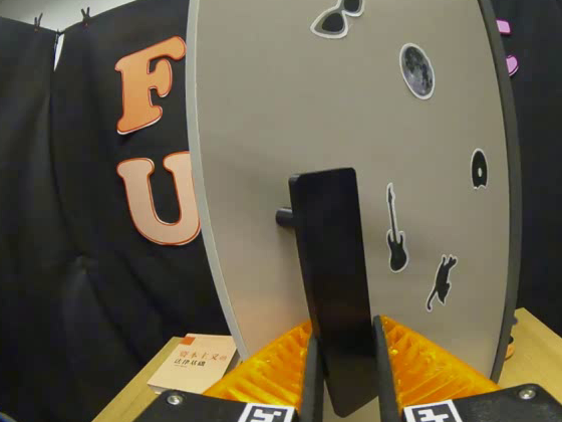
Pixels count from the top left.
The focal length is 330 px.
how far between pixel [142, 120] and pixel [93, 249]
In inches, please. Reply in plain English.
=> ~16.9 inches
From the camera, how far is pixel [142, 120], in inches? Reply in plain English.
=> About 29.8 inches from the camera.
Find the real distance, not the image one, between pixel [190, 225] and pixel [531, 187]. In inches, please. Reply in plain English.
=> The distance is about 33.4 inches.
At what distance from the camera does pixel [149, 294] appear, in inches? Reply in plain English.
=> Estimated at 32.0 inches.
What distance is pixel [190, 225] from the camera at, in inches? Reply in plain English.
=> Around 29.9 inches.
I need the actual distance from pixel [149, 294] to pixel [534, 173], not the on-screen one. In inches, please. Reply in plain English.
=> The distance is about 41.9 inches.
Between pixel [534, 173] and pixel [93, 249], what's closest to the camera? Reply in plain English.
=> The nearer one is pixel [534, 173].
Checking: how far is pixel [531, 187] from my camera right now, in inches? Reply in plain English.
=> The camera is 25.5 inches from pixel [531, 187].
